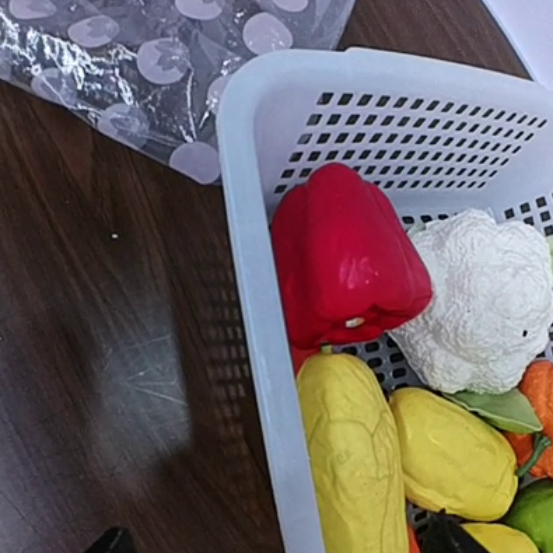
in the photo, which way should the gripper shift sideways to get out of the way of the red pepper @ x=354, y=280?
Answer:
left
Quick one: left or right to line the gripper up with the white basket @ x=454, y=137?
Answer:
right
Which way do you shift the gripper sideways to narrow the gap between it and the cauliflower?
Answer:
right
